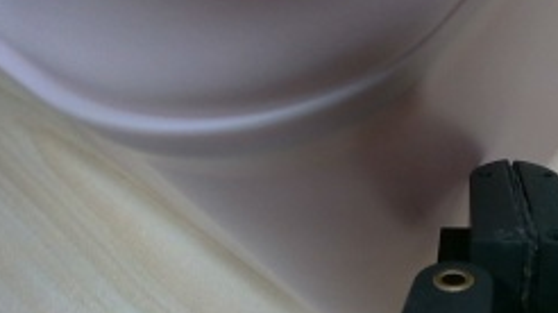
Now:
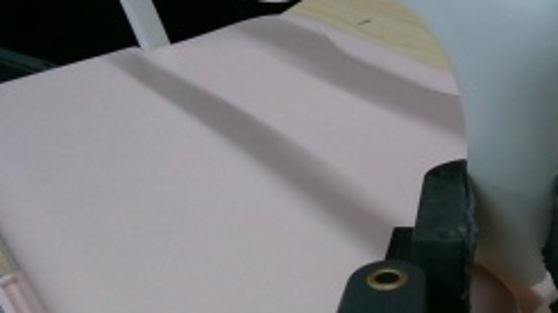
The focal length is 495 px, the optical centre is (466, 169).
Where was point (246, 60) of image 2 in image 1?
out of view
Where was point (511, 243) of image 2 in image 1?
out of view
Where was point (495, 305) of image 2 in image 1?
out of view
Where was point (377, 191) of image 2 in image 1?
out of view
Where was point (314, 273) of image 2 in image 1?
out of view
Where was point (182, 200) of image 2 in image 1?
out of view
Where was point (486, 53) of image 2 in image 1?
out of view
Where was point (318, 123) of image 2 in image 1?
out of view
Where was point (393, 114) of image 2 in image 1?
out of view
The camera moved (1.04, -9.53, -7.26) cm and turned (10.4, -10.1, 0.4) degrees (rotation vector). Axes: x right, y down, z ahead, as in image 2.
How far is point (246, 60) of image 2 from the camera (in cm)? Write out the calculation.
In image 1: out of view, so can't triangulate
Depth: about 19.9 cm
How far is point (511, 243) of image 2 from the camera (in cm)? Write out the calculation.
In image 1: out of view, so can't triangulate
Depth: about 9.5 cm
